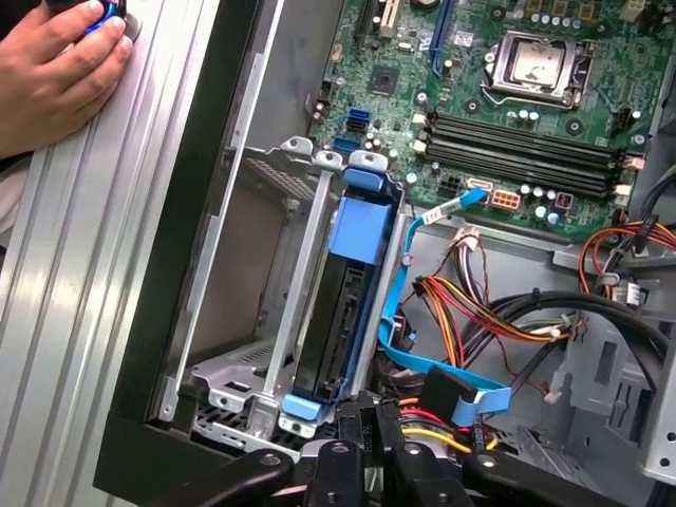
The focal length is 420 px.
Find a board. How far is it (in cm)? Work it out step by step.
Pixel: (630, 63)
Edge pixels: (331, 103), (657, 103)
Span in the image = 657 − 331 = 326 px
True span ≈ 24.3 cm
Distance from the camera = focal length × true span / span in the image = 420 × 24.3 / 326 = 31.3 cm
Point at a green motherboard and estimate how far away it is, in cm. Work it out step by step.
Pixel: (531, 106)
Edge pixels: (329, 63), (650, 127)
Span in the image = √((650 − 329)² + (127 − 63)²) = 327 px
True span ≈ 24.8 cm
Distance from the camera = focal length × true span / span in the image = 420 × 24.8 / 327 = 31.9 cm
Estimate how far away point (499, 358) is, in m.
0.322
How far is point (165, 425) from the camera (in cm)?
18.8
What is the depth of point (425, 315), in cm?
33.3
